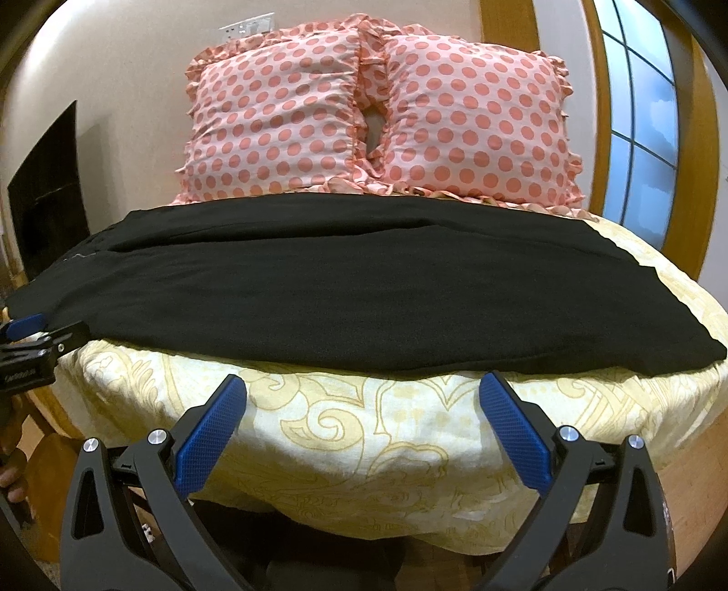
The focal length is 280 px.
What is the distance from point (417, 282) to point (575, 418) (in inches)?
4.89

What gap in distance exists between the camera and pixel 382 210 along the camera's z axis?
1.015 feet

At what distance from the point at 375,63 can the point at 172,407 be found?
0.653 metres

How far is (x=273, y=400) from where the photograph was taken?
0.110 m

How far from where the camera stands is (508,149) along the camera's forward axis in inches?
15.66

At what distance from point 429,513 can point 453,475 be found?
2.7 cm

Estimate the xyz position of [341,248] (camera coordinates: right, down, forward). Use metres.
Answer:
(-0.019, -0.040, 0.234)

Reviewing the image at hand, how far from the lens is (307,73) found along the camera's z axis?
1.435 ft

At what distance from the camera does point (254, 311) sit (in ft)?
0.521

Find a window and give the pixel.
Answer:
(642, 118)

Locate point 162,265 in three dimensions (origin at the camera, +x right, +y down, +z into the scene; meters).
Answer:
(-0.201, -0.031, 0.227)

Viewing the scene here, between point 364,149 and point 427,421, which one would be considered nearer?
point 427,421

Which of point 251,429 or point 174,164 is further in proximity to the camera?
point 174,164

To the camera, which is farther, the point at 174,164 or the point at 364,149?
the point at 174,164

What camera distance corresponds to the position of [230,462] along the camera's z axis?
0.102m

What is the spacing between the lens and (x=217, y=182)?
51.0 centimetres

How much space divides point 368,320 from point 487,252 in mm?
127

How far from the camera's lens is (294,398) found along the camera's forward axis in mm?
111
